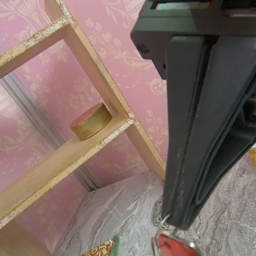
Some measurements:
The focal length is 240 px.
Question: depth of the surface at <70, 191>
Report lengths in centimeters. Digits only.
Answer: 89.0

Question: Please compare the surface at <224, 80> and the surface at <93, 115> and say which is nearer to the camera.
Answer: surface at <224, 80>

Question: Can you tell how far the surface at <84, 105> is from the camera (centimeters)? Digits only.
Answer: 81.8

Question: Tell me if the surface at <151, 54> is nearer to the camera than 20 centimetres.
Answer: Yes

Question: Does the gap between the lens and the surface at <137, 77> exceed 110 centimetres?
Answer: No

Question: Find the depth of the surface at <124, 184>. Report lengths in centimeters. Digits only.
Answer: 79.3

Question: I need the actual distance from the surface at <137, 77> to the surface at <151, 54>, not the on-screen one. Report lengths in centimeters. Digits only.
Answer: 58.4

